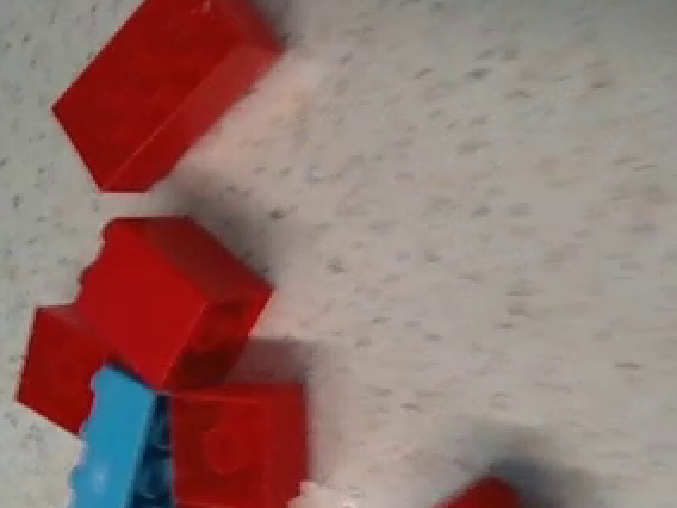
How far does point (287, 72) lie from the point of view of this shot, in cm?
Roughly 26.6 cm

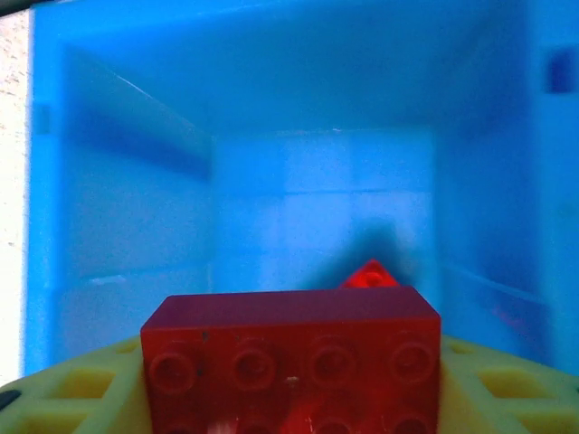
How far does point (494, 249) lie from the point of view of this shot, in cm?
Roughly 10.7 cm

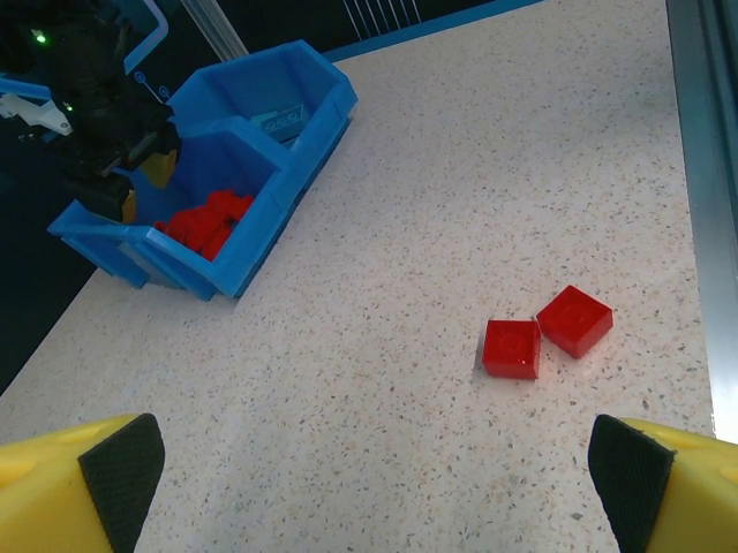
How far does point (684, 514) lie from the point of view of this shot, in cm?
Roughly 6.6 cm

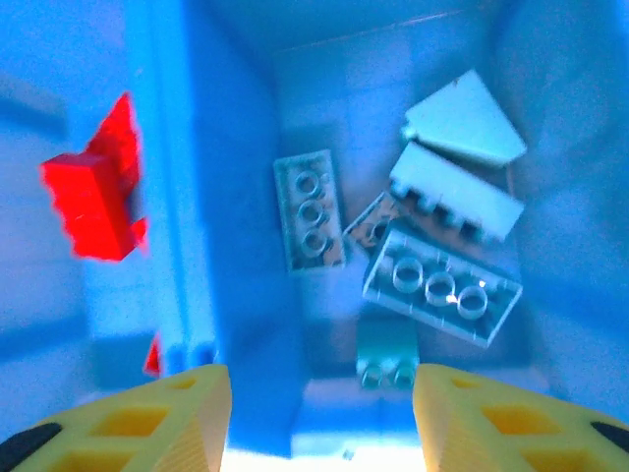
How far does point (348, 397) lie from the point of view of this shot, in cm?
Roughly 20.4 cm

